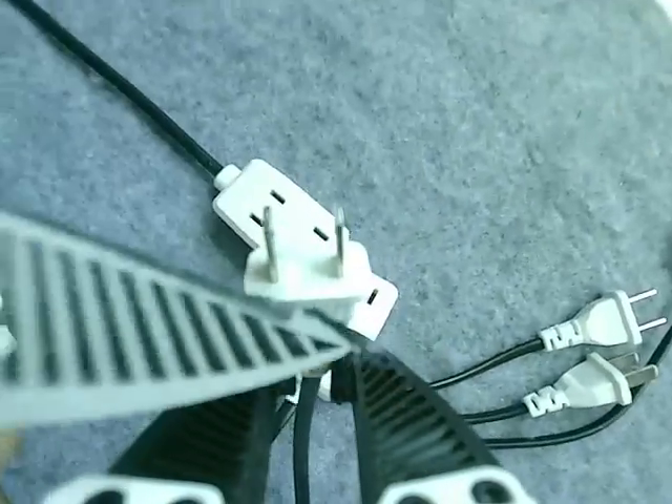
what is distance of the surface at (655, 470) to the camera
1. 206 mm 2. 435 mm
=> 1. 206 mm
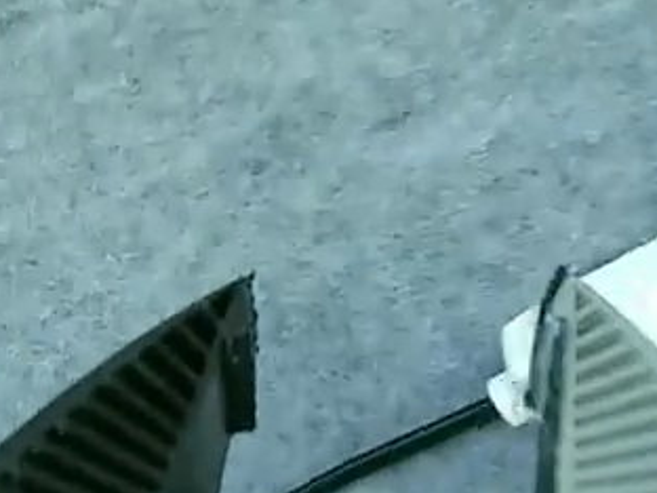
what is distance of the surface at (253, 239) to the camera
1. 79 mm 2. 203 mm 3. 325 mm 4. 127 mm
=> 2. 203 mm
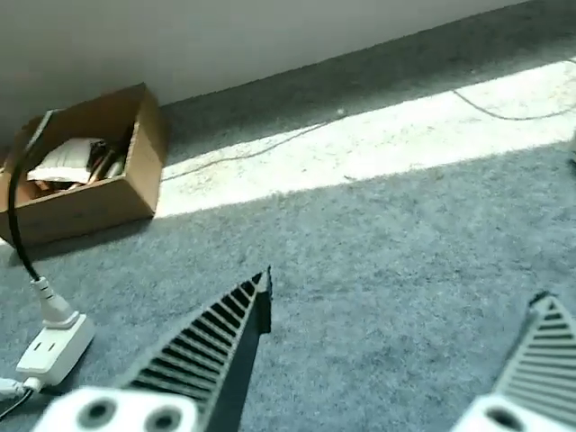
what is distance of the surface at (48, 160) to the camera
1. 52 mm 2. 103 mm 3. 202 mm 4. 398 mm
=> 4. 398 mm
